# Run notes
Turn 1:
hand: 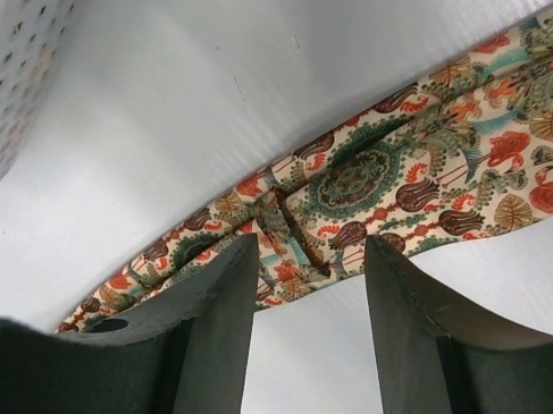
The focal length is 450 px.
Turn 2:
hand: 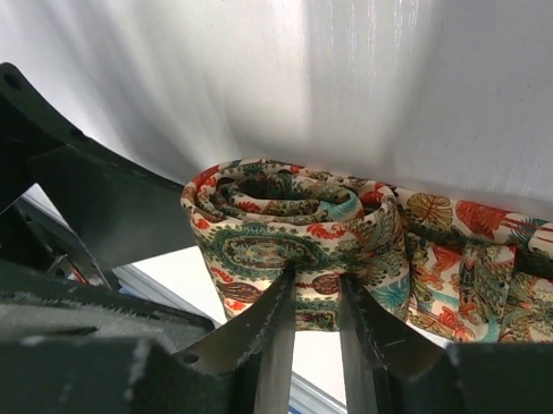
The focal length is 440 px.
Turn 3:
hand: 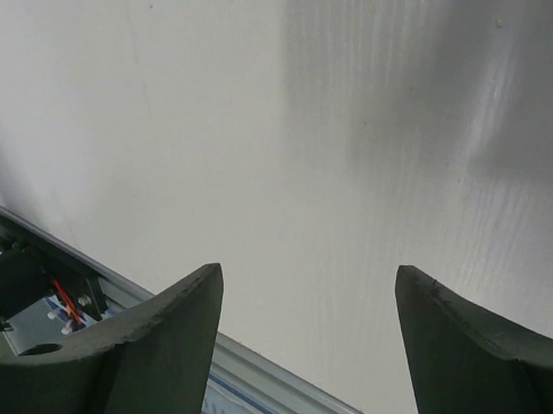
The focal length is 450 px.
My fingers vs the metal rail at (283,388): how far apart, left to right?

1.9 cm left

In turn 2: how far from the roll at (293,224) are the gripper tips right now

1.7 cm

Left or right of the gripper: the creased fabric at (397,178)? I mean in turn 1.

Right

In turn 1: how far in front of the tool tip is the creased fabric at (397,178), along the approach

4.5 cm

